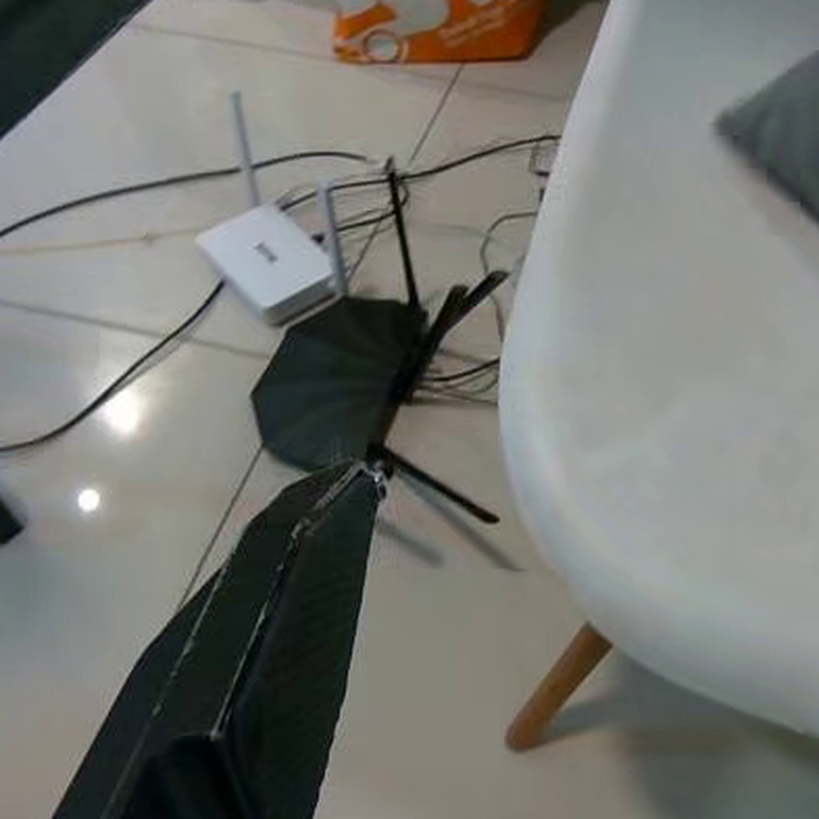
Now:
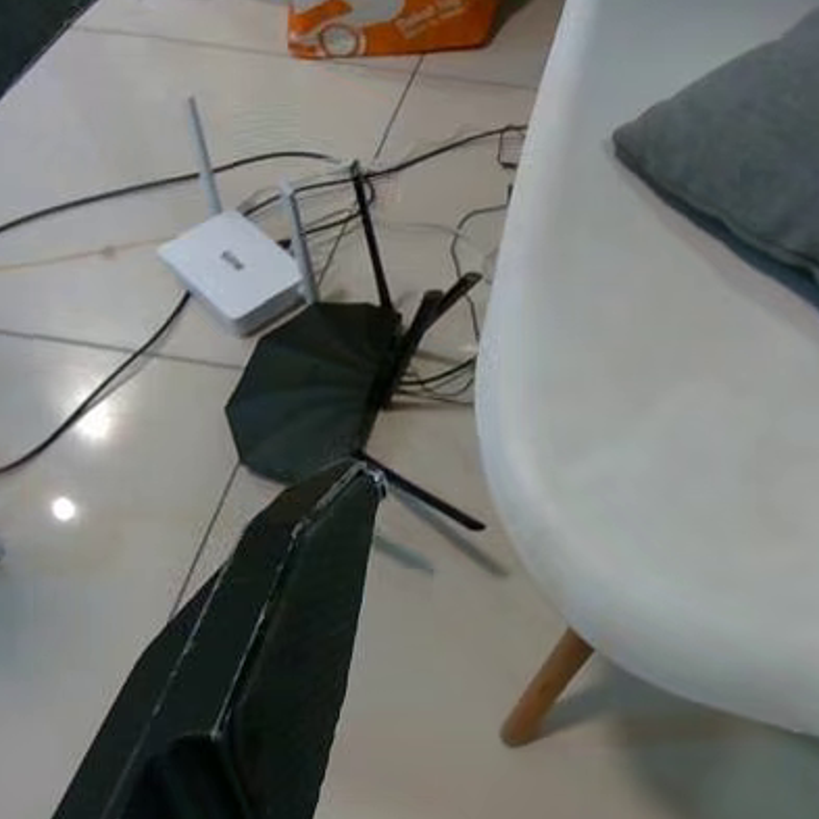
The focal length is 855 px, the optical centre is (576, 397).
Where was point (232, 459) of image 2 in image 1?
[255, 444]
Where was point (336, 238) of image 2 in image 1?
[369, 236]
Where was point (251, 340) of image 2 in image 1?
[280, 330]
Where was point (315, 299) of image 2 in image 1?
[345, 293]
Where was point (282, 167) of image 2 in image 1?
[320, 166]
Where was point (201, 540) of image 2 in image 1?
[219, 523]
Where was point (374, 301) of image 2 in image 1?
[401, 298]
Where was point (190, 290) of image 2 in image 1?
[224, 279]
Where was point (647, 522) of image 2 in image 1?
[659, 504]
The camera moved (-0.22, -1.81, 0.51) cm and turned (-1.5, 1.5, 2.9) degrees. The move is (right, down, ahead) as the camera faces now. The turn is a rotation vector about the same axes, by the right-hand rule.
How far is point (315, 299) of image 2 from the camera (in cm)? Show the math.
Same point in image 1: (345, 293)
Lens distortion: small
Corrected for the turn = (345, 293) rotated by (1.5, -1.5, -2.9) degrees = (314, 282)
Shift in y = 282 - 299 = -17 px
Pixels from centre = 282 - 397 = -115 px
Depth = (focal length * move down - pixels from centre * move ahead) / shift = (855 * (-1.81) - (-115) * 0.51) / (-17) = (-1547.55 - (-58.65)) / (-17) = -1488.9 / (-17) = 87.6 cm
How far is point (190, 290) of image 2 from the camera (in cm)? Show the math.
Same point in image 1: (224, 279)
Lens distortion: small
Corrected for the turn = (224, 279) rotated by (1.5, -1.5, -2.9) degrees = (190, 273)
Shift in y = 273 - 290 = -17 px
Pixels from centre = 273 - 397 = -124 px
Depth = (focal length * move down - pixels from centre * move ahead) / shift = (855 * (-1.81) - (-124) * 0.51) / (-17) = (-1547.55 - (-63.24)) / (-17) = -1484.31 / (-17) = 87.3 cm
